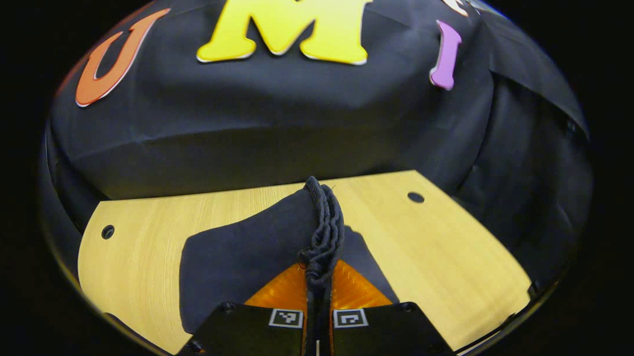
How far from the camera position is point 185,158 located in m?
0.319

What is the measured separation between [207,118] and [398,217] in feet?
1.557

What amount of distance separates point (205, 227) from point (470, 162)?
105.5 cm

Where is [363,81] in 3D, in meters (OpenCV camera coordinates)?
(0.094, -0.230, 0.335)

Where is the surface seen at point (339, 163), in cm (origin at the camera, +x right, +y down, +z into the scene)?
(5.7, -4.3, 46.5)

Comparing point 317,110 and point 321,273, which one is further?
point 317,110

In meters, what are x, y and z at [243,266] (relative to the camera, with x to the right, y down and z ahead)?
(-0.104, 0.140, 0.221)

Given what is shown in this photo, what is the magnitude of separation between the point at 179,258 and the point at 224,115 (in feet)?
1.063

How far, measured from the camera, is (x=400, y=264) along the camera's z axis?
0.288 metres

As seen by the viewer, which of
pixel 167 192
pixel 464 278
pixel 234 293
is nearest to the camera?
pixel 234 293

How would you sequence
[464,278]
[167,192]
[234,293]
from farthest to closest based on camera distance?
[167,192]
[464,278]
[234,293]

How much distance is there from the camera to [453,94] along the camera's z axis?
16.41 inches

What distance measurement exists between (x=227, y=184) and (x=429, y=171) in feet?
2.187

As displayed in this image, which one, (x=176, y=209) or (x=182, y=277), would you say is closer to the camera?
(x=182, y=277)

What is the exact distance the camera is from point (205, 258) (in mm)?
220

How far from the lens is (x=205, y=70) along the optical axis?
0.754 feet

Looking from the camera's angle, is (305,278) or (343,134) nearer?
(305,278)

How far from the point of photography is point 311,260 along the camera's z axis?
4.89 inches

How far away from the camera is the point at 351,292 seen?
86mm

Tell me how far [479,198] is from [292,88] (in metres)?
0.898

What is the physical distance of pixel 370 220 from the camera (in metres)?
0.395

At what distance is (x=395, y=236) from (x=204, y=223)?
421 millimetres

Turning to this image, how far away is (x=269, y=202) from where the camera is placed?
42.5cm
